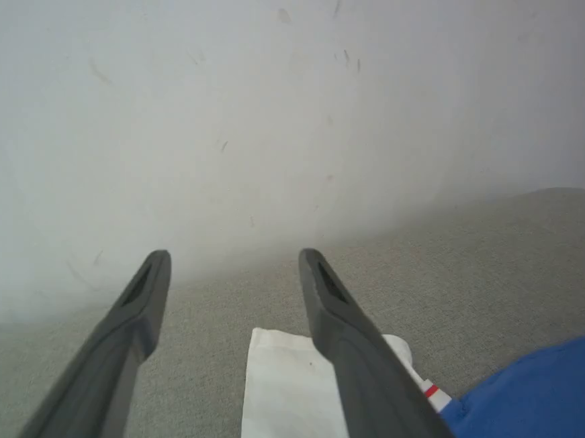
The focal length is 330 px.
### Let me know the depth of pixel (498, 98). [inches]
20.1 inches

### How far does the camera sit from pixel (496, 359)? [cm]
31.0 centimetres

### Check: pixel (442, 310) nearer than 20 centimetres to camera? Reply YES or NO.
NO

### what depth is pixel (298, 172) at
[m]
0.469 metres

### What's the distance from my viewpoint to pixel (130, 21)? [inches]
11.7 inches

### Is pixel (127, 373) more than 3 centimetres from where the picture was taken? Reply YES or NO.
YES

